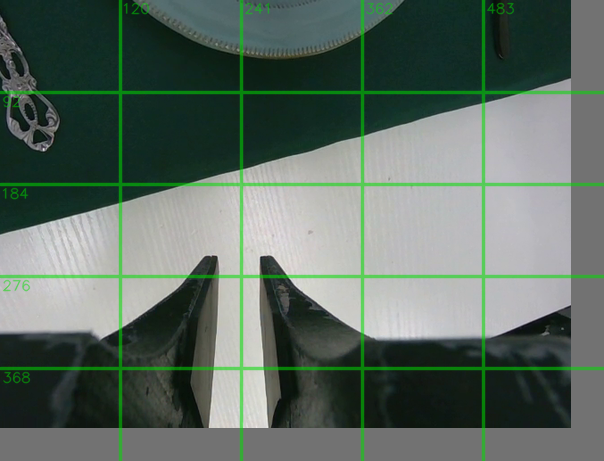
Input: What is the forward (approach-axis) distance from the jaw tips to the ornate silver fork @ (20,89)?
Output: Around 9.7 cm.
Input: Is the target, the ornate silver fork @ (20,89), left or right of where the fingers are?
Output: Left.
